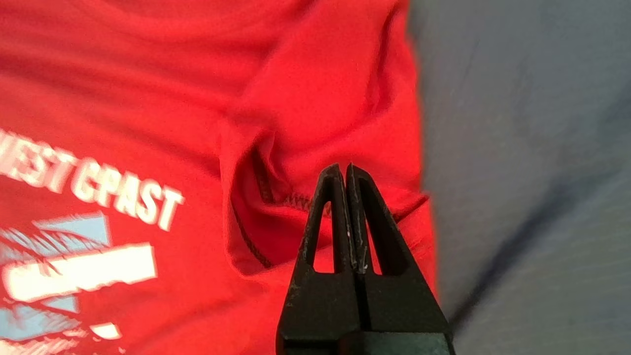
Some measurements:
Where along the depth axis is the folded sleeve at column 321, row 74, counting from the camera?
15.2 cm.
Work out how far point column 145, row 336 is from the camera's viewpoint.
Looks like 20.1 cm.
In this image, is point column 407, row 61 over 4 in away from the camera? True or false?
True.
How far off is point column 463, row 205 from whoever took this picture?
Roughly 18.2 cm.
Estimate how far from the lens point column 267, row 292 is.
About 18.8 cm from the camera.
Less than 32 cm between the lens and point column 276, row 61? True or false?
True.
